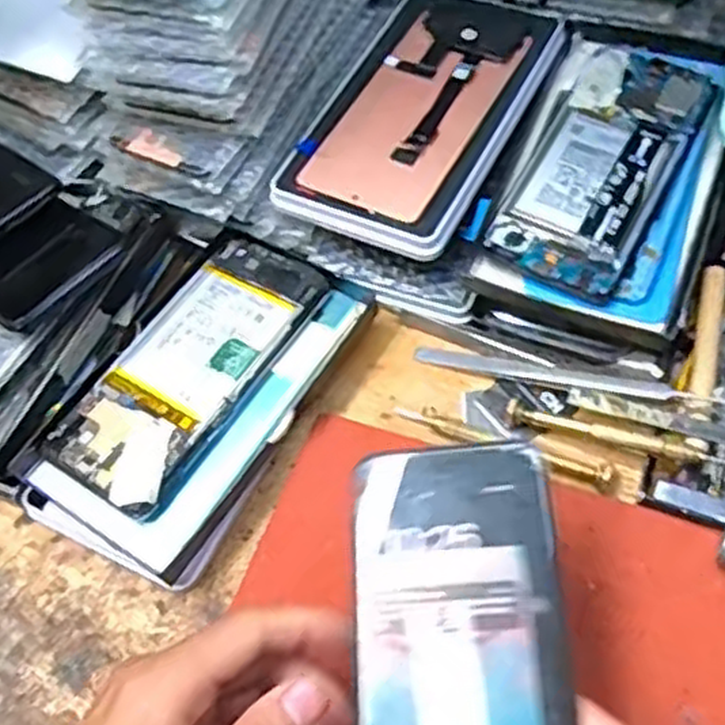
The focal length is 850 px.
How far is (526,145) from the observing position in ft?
1.541

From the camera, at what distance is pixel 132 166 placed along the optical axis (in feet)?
1.558

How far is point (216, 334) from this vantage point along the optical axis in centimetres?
44.0

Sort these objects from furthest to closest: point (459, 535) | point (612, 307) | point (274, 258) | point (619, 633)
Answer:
point (274, 258), point (612, 307), point (619, 633), point (459, 535)

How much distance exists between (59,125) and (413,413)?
0.250 m

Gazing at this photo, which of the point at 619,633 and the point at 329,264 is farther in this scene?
the point at 329,264

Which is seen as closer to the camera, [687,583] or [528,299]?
[687,583]

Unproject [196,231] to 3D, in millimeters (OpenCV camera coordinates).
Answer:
(-97, -77, 493)

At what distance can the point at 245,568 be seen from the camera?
1.339ft

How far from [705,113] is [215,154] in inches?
10.24

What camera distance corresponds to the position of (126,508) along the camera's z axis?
15.54 inches

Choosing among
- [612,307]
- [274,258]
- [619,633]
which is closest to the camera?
[619,633]

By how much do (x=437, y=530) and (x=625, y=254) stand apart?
177 mm

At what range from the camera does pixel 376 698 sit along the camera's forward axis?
307 millimetres

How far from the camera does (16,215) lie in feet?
1.470

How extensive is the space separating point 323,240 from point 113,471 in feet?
0.559

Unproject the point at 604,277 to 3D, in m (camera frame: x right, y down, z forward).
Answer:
(0.118, -0.042, 0.413)

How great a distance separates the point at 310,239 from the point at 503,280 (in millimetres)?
113

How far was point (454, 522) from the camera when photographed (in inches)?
12.98

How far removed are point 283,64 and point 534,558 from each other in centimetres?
28.4

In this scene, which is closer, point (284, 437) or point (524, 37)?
point (284, 437)

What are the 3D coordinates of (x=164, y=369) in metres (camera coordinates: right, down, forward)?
(-0.101, 0.003, 0.434)

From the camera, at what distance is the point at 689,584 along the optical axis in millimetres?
377
